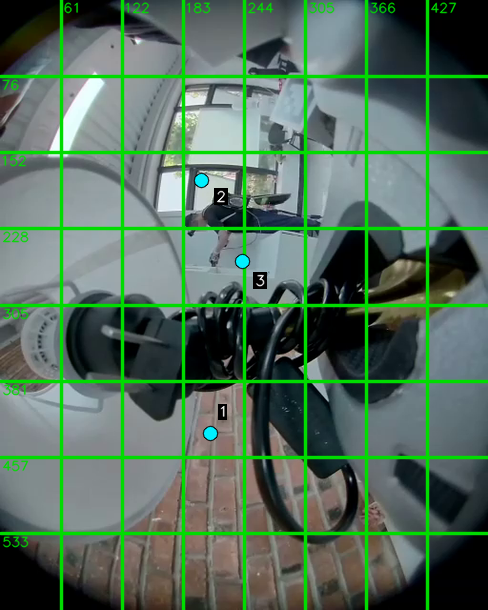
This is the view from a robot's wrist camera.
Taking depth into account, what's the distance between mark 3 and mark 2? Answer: ~1.79 meters.
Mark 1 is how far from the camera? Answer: ~0.31 meters.
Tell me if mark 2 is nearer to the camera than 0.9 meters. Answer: No.
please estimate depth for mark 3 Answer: ~2.16 meters.
